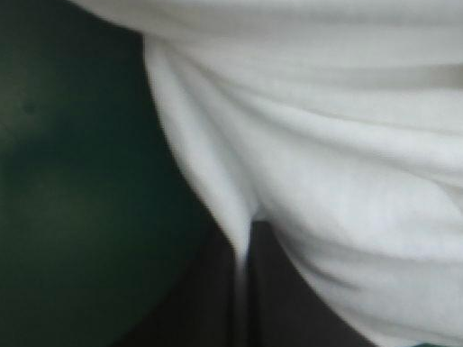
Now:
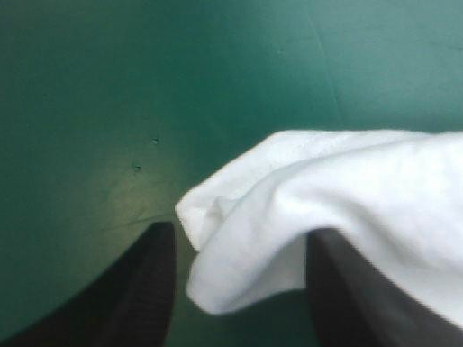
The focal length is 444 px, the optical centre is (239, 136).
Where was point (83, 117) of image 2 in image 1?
out of view
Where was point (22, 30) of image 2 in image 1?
out of view
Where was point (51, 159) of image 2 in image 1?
out of view
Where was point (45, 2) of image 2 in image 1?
out of view
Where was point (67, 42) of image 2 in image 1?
out of view
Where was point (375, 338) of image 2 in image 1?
on the gripper
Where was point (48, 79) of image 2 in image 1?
out of view
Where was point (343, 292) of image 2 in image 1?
on the gripper
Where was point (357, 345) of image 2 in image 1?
on the gripper
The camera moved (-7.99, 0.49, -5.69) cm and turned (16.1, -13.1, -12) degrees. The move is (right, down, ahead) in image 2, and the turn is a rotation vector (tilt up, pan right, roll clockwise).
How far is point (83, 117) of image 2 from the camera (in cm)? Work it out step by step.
Match in image 1: out of view, so can't triangulate
Depth by eye ≈ 17.9 cm
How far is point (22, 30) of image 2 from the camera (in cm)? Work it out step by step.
Match in image 1: out of view, so can't triangulate
Depth by eye ≈ 18.0 cm
